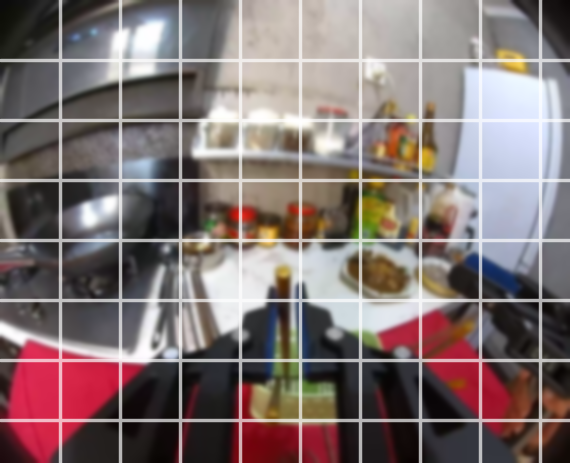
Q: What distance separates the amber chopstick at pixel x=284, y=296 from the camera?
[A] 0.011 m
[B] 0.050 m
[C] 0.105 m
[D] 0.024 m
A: C
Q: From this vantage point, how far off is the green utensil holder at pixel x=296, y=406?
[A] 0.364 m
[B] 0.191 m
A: B
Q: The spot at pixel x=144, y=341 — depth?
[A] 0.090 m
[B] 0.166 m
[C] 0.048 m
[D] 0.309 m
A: D
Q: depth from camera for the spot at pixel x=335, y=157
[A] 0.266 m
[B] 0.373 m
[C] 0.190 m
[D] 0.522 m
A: D
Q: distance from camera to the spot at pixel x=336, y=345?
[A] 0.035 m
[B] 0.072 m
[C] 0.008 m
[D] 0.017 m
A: B
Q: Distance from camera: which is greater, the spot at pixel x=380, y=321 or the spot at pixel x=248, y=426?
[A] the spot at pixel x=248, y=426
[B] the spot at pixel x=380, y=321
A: B
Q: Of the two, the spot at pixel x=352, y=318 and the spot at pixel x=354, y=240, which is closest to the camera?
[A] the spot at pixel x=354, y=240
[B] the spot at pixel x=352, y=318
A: B
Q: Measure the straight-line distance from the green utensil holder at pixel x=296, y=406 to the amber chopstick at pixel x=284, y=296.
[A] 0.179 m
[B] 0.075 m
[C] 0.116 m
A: A
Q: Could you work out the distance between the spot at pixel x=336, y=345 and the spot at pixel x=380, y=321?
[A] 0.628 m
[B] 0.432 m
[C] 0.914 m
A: B
